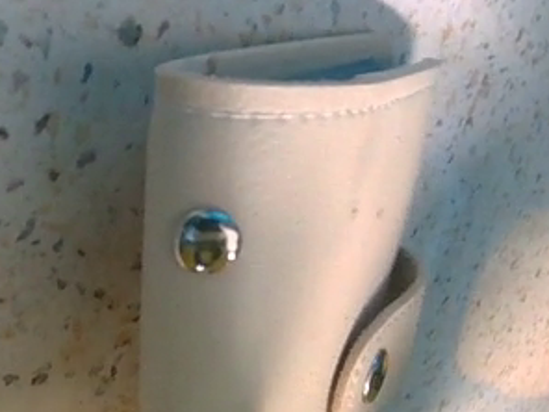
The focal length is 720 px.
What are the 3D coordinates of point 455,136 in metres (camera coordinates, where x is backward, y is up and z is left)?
(-0.170, 0.015, -0.040)

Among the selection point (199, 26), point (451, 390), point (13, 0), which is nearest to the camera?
point (13, 0)

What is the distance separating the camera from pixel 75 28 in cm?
8.2

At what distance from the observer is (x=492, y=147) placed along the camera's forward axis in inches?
7.43

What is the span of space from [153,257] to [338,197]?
24 millimetres

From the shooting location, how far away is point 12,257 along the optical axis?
8.4 cm

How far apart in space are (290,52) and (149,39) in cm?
2.5

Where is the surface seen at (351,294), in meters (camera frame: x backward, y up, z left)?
(-0.104, -0.013, -0.011)

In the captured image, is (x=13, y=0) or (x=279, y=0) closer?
(x=13, y=0)

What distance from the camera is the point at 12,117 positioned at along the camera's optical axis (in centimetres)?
7.9

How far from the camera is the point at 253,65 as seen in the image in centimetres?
10.1

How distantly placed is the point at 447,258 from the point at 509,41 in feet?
0.177

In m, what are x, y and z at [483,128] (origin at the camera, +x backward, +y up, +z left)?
(-0.181, 0.018, -0.049)

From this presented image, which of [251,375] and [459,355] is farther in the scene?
[459,355]

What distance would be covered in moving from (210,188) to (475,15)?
0.333 ft

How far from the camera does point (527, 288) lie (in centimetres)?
25.5

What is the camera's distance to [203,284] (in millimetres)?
78

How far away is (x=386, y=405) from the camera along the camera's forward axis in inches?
7.58

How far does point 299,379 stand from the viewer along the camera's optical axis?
0.097 meters

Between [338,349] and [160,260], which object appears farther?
[338,349]

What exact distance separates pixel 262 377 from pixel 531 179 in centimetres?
15.3

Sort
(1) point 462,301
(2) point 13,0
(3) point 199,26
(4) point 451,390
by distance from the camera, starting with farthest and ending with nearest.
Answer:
1. (4) point 451,390
2. (1) point 462,301
3. (3) point 199,26
4. (2) point 13,0
